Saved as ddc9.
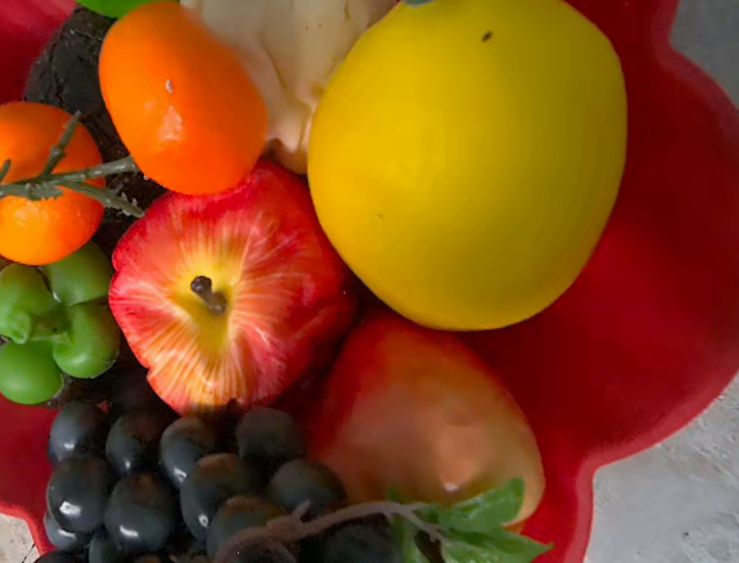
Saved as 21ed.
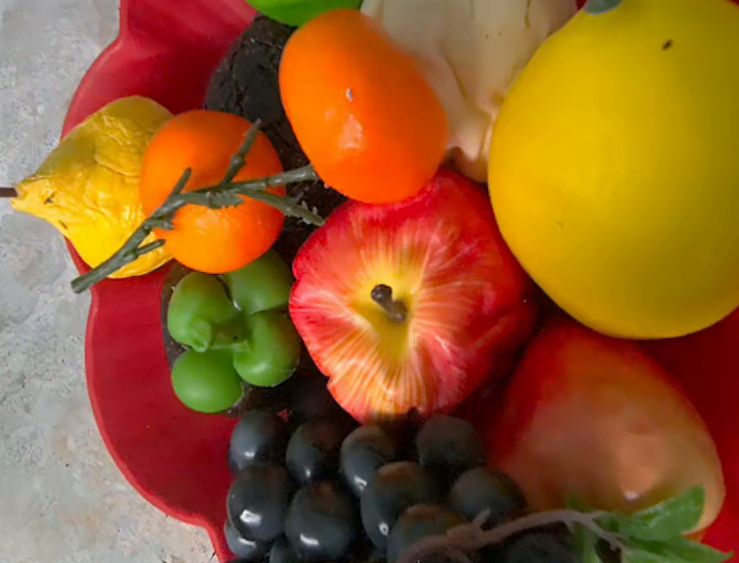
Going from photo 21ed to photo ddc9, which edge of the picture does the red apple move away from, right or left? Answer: right
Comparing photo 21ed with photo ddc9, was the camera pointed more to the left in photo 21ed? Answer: yes
